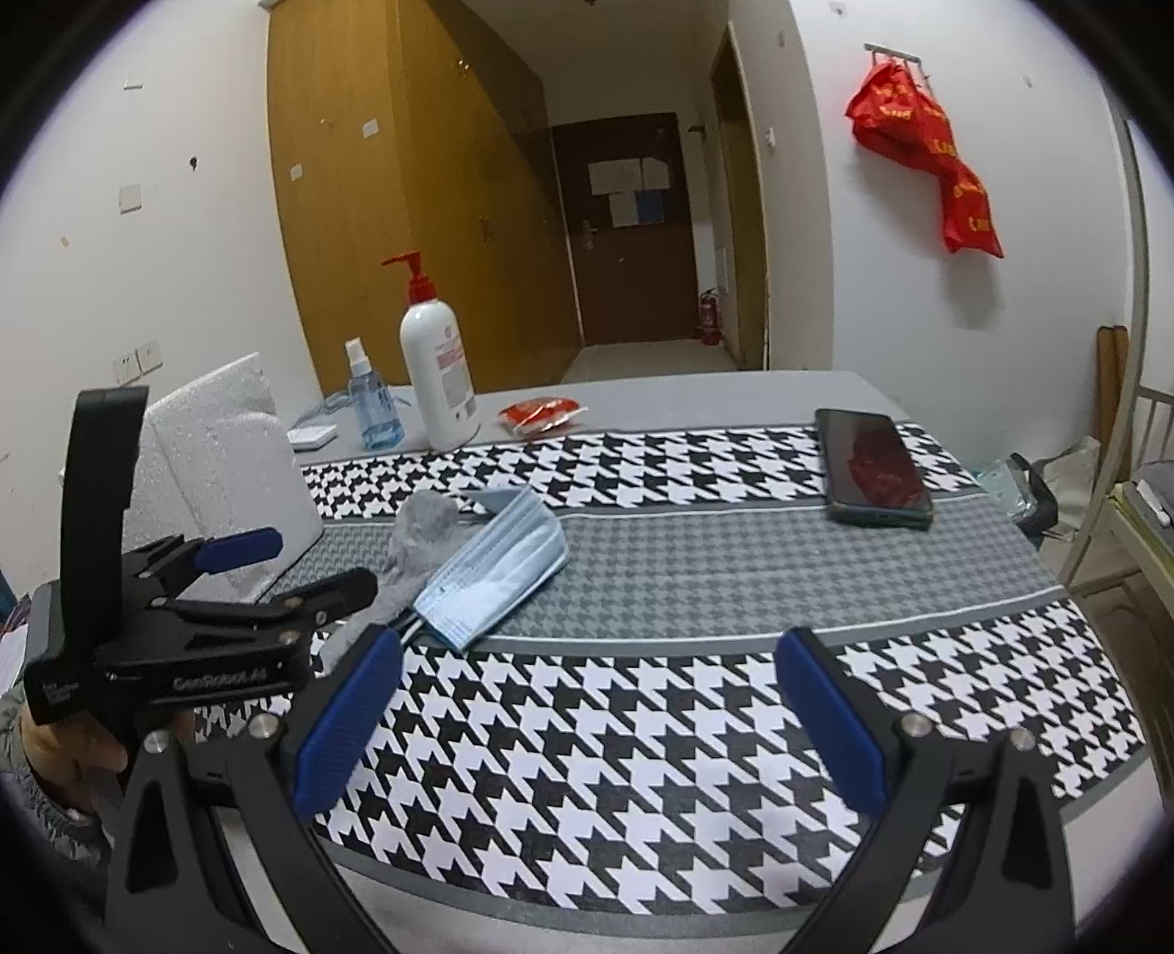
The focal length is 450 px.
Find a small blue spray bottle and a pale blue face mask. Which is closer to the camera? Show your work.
Small blue spray bottle: at (381, 428), depth: about 46.3 cm
Pale blue face mask: at (519, 551), depth: about 24.1 cm
Compare the depths: 24.1 < 46.3
Closer: pale blue face mask
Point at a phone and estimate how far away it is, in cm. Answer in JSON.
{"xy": [874, 481], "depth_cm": 26.2}
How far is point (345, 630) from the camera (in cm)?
21.8
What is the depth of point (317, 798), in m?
0.057
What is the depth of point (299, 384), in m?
1.445
